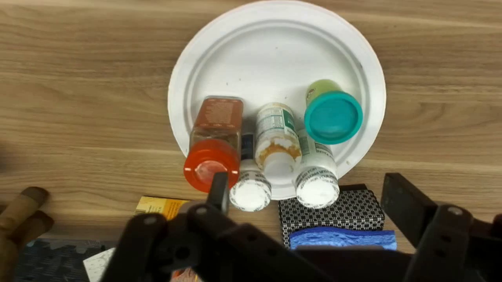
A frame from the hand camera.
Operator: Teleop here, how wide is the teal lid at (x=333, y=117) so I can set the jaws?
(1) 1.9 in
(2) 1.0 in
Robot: (1)
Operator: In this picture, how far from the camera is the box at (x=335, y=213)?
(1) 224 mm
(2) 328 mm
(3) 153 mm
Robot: (2)
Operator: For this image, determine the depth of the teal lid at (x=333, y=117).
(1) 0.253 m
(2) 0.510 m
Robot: (1)
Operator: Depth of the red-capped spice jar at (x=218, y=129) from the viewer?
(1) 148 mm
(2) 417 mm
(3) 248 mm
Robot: (3)
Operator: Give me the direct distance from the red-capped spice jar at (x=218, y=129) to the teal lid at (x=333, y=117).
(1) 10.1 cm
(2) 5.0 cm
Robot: (1)
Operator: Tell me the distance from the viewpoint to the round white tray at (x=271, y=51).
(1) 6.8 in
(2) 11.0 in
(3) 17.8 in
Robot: (2)
